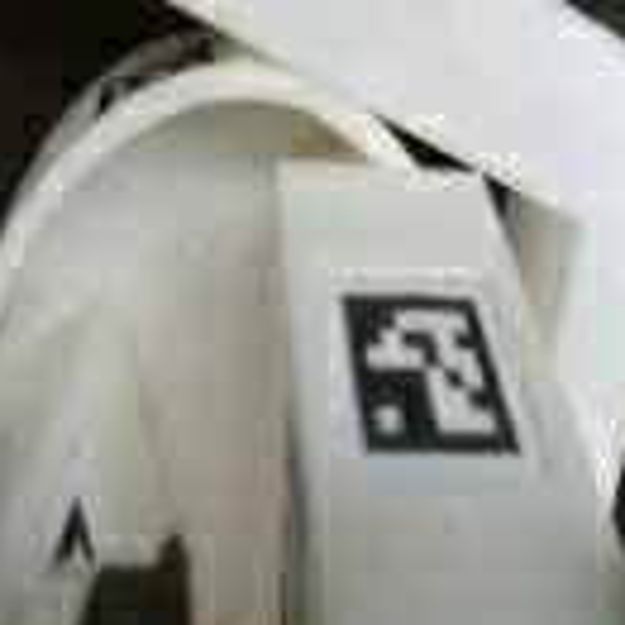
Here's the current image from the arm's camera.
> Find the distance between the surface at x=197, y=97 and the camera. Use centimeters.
12.0
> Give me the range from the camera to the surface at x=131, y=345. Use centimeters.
14.6
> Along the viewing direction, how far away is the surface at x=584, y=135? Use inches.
5.3
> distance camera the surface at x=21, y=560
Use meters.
0.092
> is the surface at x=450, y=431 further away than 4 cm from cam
yes
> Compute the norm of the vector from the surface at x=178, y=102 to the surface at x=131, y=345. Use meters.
0.037
